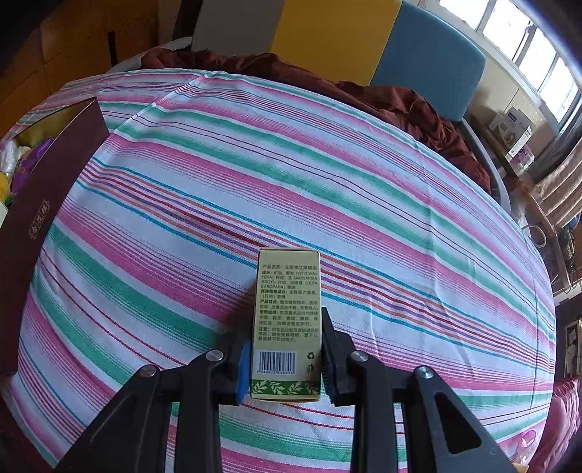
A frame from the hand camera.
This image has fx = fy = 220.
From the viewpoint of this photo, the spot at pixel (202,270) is 12.9 cm away.
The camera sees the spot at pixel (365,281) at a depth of 15.0 cm.
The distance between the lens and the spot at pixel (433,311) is 15.1 cm.
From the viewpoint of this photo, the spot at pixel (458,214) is 21.6 cm away.
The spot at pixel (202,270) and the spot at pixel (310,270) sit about 6.7 cm from each other.
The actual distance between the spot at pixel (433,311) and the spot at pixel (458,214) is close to 15.0 cm.
